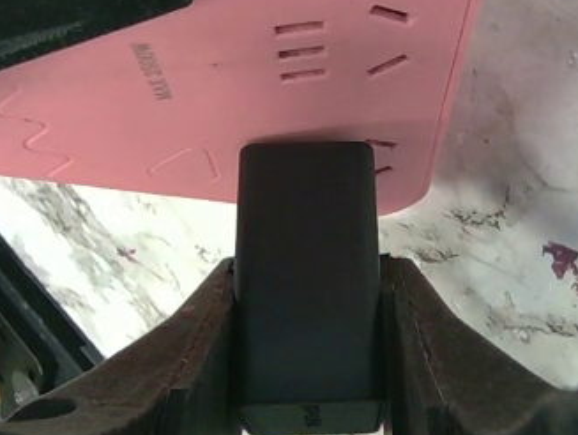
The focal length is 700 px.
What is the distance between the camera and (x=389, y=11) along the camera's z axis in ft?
0.33

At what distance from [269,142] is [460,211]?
2.82 inches

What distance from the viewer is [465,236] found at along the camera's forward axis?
183 mm

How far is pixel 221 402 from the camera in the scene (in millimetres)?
113

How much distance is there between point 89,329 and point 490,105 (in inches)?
10.20

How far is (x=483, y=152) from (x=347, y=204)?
61 millimetres

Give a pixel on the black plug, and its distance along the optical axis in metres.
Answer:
[304,223], 0.125 metres

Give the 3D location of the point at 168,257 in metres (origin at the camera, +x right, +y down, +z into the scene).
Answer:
(-0.048, 0.016, 0.288)

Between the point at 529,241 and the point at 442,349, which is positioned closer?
the point at 442,349

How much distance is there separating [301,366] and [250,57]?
0.05 m

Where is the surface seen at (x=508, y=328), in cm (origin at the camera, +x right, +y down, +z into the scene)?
(5.9, 3.0, 18.4)

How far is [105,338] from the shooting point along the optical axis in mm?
352

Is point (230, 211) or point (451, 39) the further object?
point (230, 211)

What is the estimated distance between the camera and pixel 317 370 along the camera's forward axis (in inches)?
4.51

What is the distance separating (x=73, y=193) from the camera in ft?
1.07

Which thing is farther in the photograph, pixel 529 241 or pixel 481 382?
pixel 529 241

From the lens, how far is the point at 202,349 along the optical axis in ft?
0.32

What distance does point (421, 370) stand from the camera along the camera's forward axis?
8.7 cm
